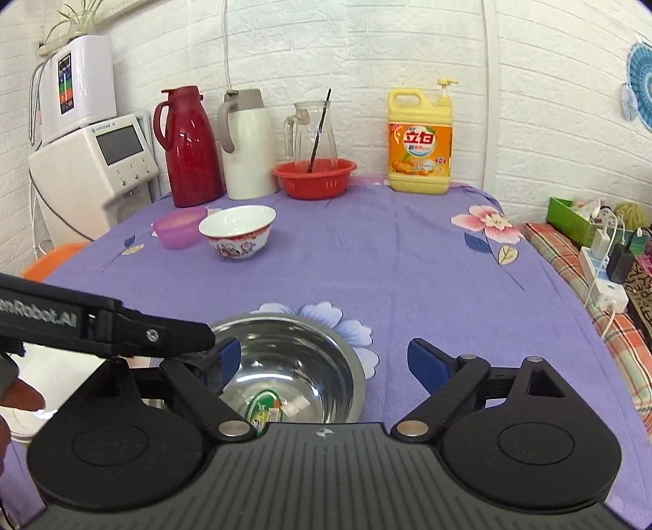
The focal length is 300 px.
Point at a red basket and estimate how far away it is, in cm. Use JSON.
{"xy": [318, 184], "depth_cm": 60.2}
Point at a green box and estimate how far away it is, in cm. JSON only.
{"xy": [562, 217], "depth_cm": 62.0}
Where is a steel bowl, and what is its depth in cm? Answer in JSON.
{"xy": [295, 357], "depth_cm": 22.5}
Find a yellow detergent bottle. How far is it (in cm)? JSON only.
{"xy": [419, 131], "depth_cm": 57.5}
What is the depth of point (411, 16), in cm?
52.4
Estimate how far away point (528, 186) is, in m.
0.682
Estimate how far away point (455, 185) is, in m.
0.675
